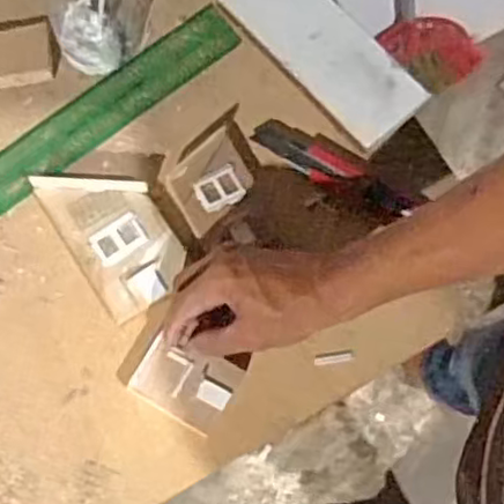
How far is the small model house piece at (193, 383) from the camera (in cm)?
57.9
